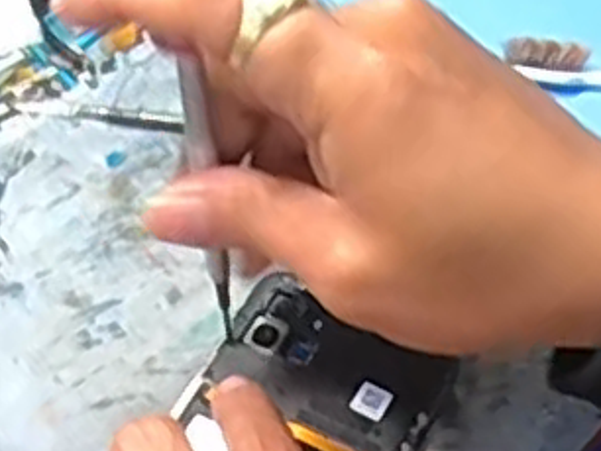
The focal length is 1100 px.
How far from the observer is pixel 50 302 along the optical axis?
372 millimetres

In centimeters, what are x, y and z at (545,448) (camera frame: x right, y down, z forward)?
(7.6, 6.9, 33.5)

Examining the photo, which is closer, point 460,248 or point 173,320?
point 460,248

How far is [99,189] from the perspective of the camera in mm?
398

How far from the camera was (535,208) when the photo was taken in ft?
0.833

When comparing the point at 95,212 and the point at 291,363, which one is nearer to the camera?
the point at 291,363

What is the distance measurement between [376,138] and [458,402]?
128 mm

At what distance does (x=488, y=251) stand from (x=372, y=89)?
4.7cm

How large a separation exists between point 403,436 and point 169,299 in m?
0.092

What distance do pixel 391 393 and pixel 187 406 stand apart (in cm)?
6.3

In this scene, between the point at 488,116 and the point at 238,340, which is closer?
the point at 488,116

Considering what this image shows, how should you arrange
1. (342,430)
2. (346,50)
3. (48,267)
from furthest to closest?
(48,267), (342,430), (346,50)

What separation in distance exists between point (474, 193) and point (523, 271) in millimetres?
24

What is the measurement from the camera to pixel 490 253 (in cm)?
25.8

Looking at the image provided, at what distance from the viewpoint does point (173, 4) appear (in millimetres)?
250

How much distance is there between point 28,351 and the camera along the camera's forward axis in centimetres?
36.1

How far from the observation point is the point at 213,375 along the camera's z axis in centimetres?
34.8

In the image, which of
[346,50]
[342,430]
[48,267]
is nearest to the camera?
[346,50]

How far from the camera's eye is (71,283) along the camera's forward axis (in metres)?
0.376

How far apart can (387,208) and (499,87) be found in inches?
1.61

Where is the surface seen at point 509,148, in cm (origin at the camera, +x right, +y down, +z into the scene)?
(4.9, -1.8, 25.7)

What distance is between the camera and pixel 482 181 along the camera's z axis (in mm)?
252

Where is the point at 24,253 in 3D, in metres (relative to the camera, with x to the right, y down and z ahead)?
(-0.092, 0.010, 0.383)
